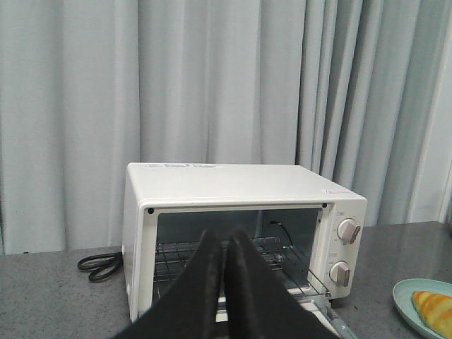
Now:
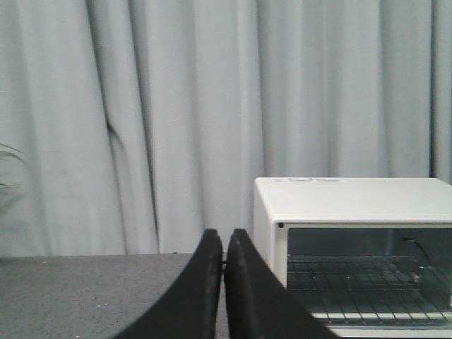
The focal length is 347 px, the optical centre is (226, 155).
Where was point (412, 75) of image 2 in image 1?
[282, 69]
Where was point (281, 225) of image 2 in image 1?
[151, 211]
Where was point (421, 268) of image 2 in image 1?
[284, 247]
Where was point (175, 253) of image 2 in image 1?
[26, 253]
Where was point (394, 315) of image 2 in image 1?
hidden
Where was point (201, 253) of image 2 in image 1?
on the gripper
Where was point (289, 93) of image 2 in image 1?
[168, 75]
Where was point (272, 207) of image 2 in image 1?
[143, 192]
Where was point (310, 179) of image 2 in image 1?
[187, 165]
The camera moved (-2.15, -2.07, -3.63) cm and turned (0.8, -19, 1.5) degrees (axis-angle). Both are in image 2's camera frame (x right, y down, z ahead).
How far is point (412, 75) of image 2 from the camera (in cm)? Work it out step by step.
In image 1: (282, 69)
Lens distortion: small
Corrected for the turn = (282, 69) rotated by (-0.8, 19, -1.5) degrees = (409, 61)
Parallax in y = 61 - 75 = -14 px
Pixels from centre = 61 - 155 = -94 px
Depth = (focal length × move down - pixels from centre × move ahead) / parallax = (347 × (-2.07) - (-94) × (-3.63)) / (-14) = (-718.29 - 341.22) / (-14) = -1059.51 / (-14) = 75.7 cm
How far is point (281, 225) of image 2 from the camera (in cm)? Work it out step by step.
In image 1: (151, 211)
Lens distortion: small
Corrected for the turn = (151, 211) rotated by (-0.8, 19, -1.5) degrees = (269, 216)
Parallax in x = 269 - 281 = -12 px
Pixels from centre = 269 - 226 = 43 px
Depth = (focal length × move right - pixels from centre × move ahead) / parallax = (347 × (-2.15) - 43 × (-3.63)) / (-12) = (-746.05 - (-156.09)) / (-12) = -589.96 / (-12) = 49.2 cm
